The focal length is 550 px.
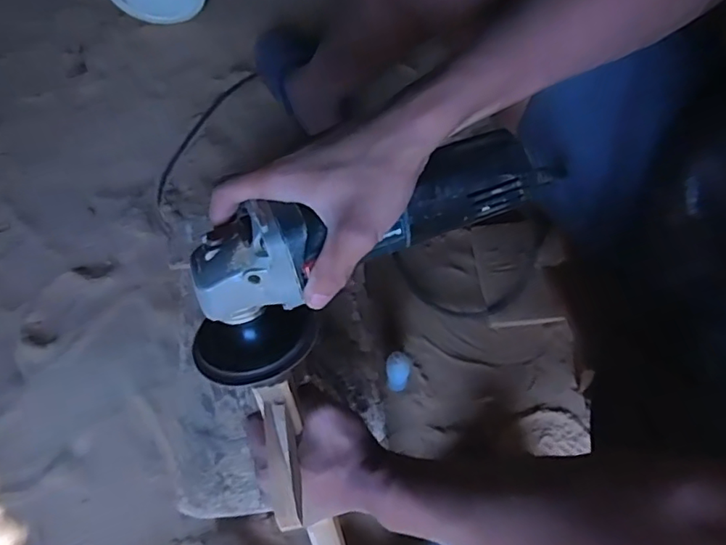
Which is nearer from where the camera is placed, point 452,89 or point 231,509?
point 452,89

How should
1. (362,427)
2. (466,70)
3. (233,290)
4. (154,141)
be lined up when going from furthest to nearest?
(154,141)
(362,427)
(233,290)
(466,70)

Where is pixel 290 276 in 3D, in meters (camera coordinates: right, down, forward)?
(-0.048, 0.001, 0.361)

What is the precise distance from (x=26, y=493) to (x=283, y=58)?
0.692 meters

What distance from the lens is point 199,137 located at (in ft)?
3.089

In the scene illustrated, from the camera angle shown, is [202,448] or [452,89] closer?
[452,89]

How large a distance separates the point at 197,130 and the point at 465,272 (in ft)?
1.706

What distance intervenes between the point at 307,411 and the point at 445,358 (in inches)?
14.06

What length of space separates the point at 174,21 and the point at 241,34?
0.465ft

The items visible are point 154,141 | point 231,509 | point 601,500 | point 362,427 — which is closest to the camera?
point 601,500

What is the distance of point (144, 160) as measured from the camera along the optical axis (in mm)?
963

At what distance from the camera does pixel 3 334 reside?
802 mm

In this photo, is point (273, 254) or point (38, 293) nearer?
point (273, 254)

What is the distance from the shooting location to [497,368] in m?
0.737

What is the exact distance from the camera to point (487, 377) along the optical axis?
0.732 metres

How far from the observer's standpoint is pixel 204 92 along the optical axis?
992 mm

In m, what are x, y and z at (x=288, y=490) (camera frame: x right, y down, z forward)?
(-0.051, 0.146, 0.384)

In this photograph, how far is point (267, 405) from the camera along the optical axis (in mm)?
399

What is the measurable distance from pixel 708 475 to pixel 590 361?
0.911 ft

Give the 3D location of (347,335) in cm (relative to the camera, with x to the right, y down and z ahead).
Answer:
(-1.7, 6.4, 57.8)

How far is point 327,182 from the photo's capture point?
34.0 cm

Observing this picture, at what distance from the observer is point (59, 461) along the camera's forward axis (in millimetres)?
727

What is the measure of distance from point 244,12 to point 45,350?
2.261ft
